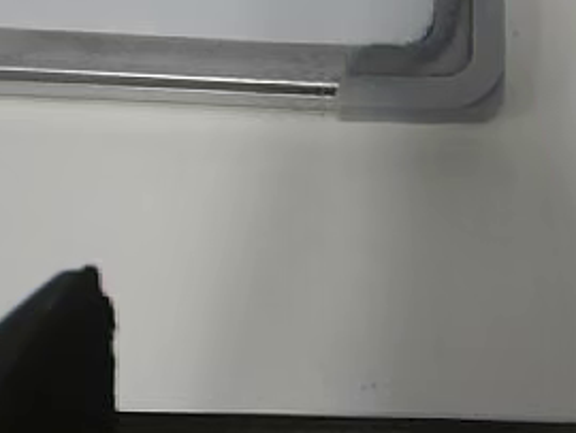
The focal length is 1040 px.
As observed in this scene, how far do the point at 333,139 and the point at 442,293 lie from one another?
0.177 feet

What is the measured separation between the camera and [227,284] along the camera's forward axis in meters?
0.298

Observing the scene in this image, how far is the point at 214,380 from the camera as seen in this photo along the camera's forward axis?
0.295 m

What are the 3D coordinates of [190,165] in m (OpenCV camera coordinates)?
(-0.028, -0.015, 0.304)

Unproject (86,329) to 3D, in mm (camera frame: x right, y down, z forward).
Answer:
(-20, 11, 110)

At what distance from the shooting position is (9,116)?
0.310 meters

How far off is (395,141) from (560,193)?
0.164ft

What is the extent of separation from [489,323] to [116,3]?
142mm

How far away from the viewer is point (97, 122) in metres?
0.308

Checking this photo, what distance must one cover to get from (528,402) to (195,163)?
0.377ft

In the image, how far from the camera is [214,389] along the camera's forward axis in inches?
11.59

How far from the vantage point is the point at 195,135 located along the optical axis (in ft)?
1.003

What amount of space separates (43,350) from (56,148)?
213mm

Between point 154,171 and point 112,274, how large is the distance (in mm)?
31

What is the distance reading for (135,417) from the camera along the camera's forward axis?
0.297 m

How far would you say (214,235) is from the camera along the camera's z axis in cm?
30.1

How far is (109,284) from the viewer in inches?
11.83

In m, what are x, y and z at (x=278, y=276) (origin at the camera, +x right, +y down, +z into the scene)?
(-0.003, 0.017, 0.298)
